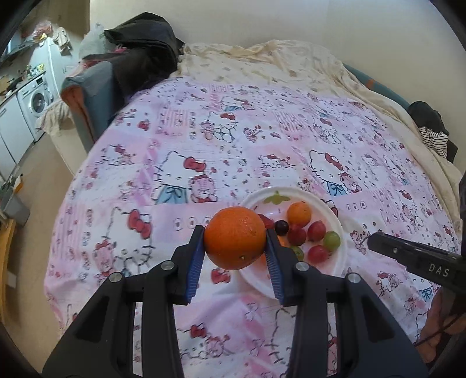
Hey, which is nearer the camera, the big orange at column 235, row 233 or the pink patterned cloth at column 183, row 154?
the big orange
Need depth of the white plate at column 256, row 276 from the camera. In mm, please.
roughly 222 mm
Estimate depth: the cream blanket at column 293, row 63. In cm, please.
roughly 101.0 cm
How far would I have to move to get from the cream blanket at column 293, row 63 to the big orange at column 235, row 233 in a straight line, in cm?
roughly 135.4 cm
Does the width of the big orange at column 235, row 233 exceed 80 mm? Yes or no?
no
